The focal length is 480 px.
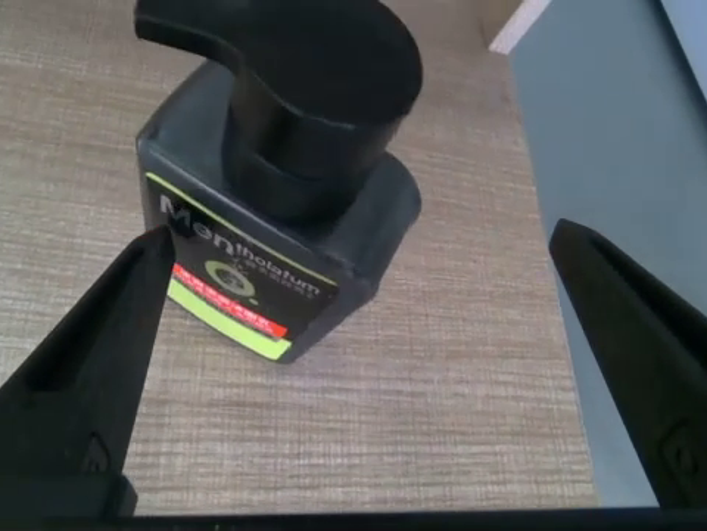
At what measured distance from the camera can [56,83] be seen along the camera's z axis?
0.216 metres

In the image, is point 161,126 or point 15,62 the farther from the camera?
point 15,62

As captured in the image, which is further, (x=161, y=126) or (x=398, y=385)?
(x=398, y=385)

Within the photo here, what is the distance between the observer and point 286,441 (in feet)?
0.619

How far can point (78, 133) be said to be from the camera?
21.1 centimetres

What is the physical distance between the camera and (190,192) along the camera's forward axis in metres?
0.104

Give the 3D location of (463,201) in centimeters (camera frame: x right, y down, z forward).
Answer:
(5.9, -3.5, 26.8)

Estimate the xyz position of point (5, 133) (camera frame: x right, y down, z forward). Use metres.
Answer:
(-0.153, -0.058, 0.198)

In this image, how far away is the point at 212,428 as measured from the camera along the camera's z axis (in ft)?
0.594

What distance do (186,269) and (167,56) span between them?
0.156m

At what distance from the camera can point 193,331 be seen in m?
0.193

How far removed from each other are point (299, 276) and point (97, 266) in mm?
119

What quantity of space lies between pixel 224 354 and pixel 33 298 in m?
0.077

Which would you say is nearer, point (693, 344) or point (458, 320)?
point (693, 344)

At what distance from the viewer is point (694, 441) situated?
0.078 meters

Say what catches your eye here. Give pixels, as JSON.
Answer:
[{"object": "pump bottle", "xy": [280, 192]}]

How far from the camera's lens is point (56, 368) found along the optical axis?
76mm

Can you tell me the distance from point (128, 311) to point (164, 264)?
0.077ft
